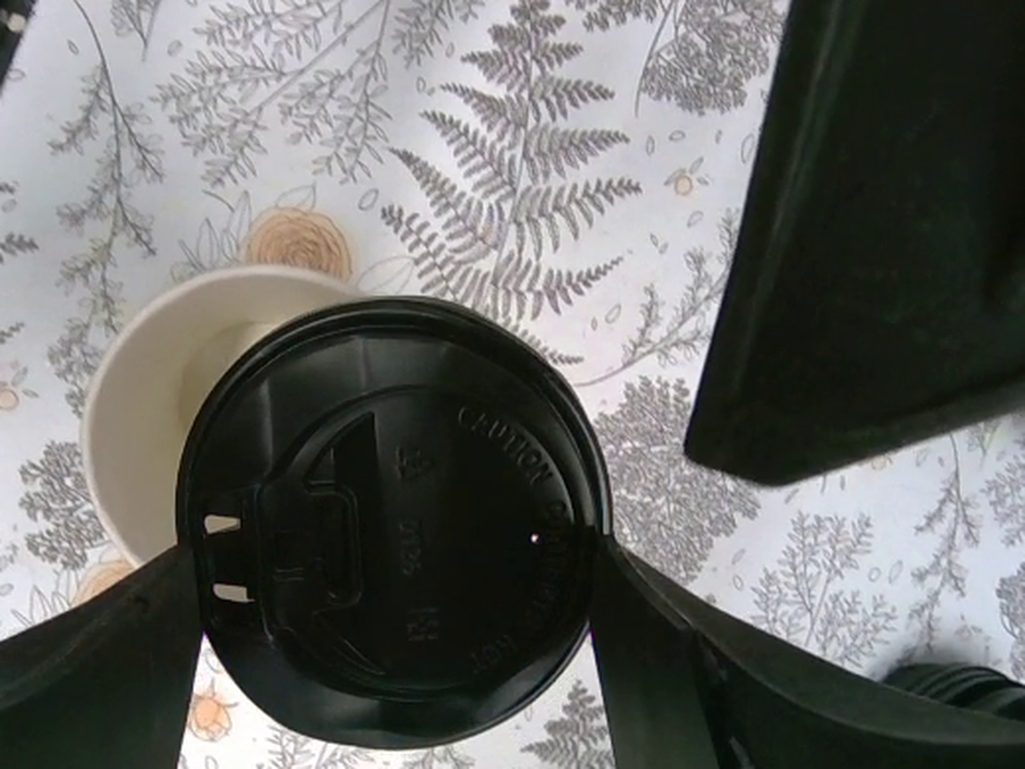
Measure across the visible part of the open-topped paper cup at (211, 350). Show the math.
Actual span ~ 7.1 cm
Edges: (96, 505), (274, 266)
Span in pixels = sqrt((274 - 96)**2 + (505 - 266)**2) = 298 px
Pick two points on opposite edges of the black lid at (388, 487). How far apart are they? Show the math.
Actual span ~ 8.5 cm
Edges: (337, 308), (459, 737)
Span in pixels = sqrt((459 - 337)**2 + (737 - 308)**2) = 446 px
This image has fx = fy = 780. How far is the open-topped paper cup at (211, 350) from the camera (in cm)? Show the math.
Distance = focal length * actual span / span in pixels = 780 * 7.1 / 298 = 18.6 cm
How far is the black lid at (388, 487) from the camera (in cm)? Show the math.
Distance = focal length * actual span / span in pixels = 780 * 8.5 / 446 = 14.9 cm
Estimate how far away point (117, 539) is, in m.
0.19
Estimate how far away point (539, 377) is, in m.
0.14
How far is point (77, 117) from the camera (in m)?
0.27
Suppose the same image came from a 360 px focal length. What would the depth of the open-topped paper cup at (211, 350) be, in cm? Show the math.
Distance = focal length * actual span / span in pixels = 360 * 7.1 / 298 = 8.6 cm
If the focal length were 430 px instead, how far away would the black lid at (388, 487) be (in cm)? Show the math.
Distance = focal length * actual span / span in pixels = 430 * 8.5 / 446 = 8.2 cm
